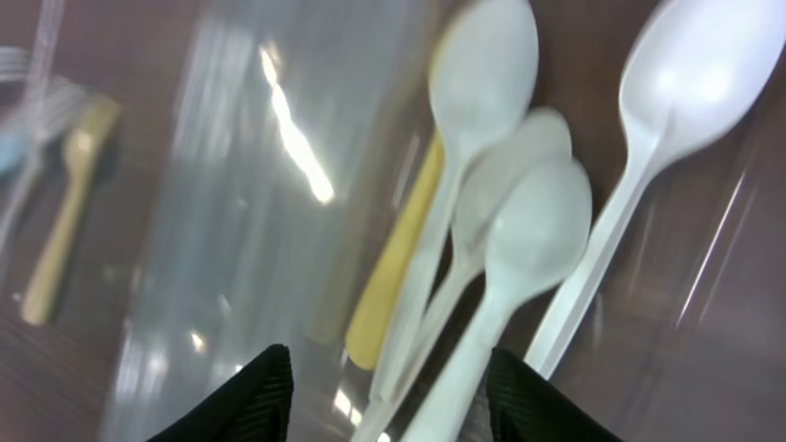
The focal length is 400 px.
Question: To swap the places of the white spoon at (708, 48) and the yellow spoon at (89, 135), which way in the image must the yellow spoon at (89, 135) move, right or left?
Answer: right

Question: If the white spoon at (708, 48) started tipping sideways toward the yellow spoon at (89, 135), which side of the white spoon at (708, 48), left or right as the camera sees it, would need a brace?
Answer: left

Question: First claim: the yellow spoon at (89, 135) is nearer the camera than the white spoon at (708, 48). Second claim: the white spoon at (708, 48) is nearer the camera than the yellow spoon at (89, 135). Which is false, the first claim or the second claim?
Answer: the first claim

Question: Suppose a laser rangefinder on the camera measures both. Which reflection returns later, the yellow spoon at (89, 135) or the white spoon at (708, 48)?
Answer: the yellow spoon

